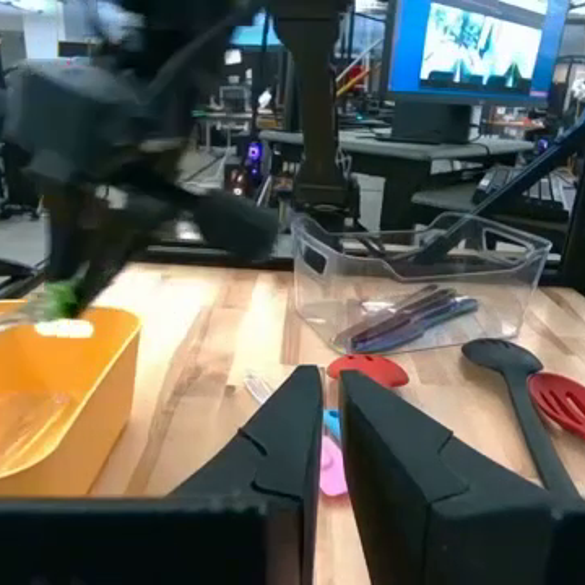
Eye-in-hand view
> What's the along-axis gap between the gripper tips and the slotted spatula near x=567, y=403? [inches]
Roughly 11.4 inches ahead of the tips.
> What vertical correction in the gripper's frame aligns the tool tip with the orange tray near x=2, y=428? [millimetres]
You'd move 168 millimetres down.
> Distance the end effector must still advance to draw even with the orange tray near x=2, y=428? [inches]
9.2 inches in the pointing direction.
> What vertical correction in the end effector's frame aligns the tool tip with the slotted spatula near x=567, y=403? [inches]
Go 7.1 inches down.
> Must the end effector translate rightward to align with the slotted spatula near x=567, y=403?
Yes.
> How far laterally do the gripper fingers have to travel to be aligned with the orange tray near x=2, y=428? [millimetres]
Just about 218 millimetres left.
